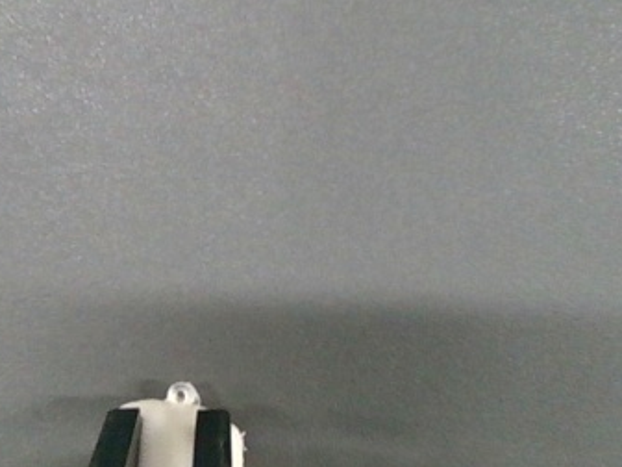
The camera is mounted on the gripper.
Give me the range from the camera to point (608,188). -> roughly 7.5 inches
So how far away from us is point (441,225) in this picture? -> roughly 7.3 inches
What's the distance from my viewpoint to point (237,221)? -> roughly 7.0 inches
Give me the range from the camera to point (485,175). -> roughly 7.3 inches
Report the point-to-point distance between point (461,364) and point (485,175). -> roughly 1.9 inches
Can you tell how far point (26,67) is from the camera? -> roughly 6.6 inches
